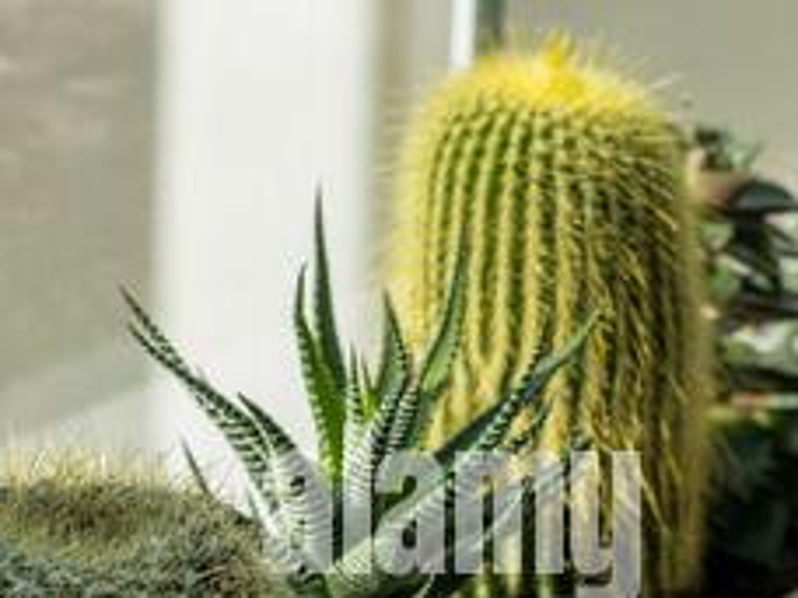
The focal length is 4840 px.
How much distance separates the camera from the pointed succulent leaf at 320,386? 108.2 centimeters.
